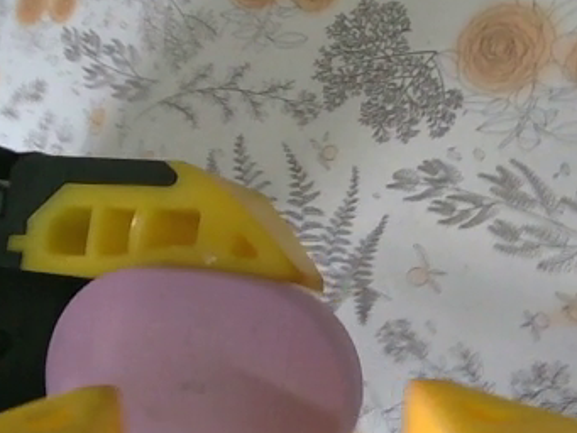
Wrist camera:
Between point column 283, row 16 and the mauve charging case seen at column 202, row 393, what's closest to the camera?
The mauve charging case seen at column 202, row 393 is closest.

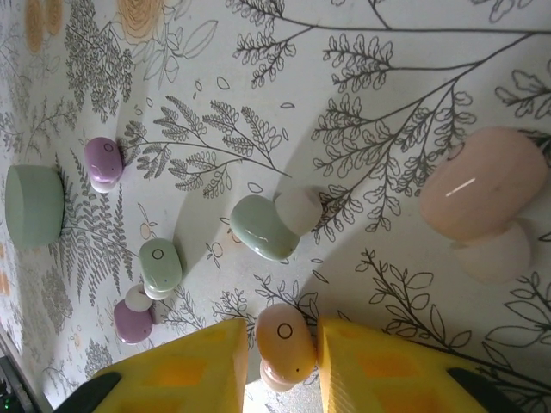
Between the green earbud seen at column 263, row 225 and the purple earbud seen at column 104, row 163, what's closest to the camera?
The green earbud is closest.

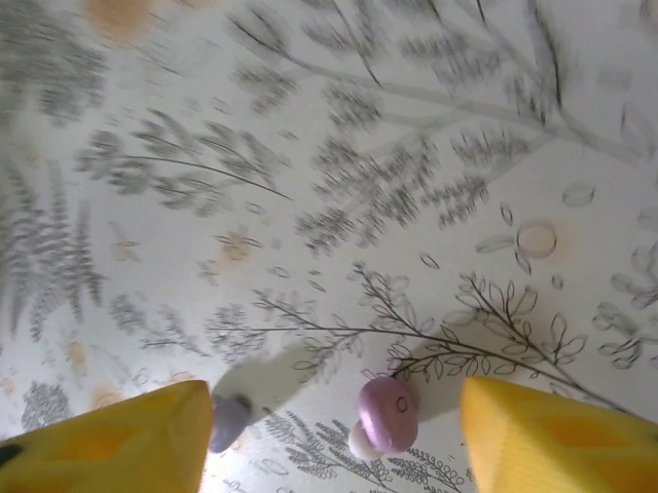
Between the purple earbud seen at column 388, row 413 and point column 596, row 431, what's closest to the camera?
Point column 596, row 431 is closest.

